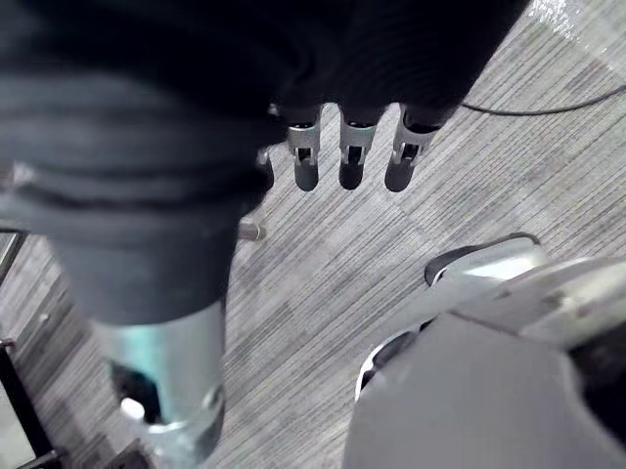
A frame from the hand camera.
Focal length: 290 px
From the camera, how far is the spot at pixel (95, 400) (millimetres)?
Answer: about 860 mm
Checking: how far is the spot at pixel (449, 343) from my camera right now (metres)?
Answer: about 0.127 m
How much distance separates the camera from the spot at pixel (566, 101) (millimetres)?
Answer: about 473 mm
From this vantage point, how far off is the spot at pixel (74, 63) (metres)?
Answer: about 0.039 m
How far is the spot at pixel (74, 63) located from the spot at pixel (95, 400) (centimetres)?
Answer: about 111.1 cm
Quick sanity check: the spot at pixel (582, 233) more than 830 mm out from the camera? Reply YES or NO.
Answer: NO
